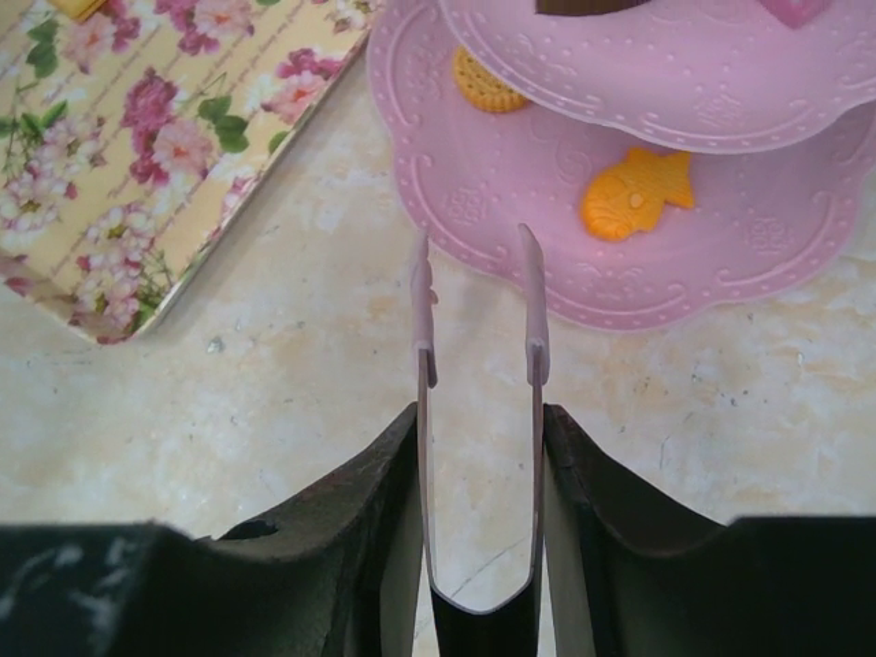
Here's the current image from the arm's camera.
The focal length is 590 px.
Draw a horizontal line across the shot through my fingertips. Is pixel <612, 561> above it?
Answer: Nope.
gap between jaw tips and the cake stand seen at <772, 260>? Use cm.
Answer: 19.2 cm.
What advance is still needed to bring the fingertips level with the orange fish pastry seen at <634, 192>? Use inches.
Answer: 6.0 in.
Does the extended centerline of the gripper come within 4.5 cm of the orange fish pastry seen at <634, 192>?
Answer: Nope.
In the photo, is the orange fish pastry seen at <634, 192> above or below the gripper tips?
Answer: Above.
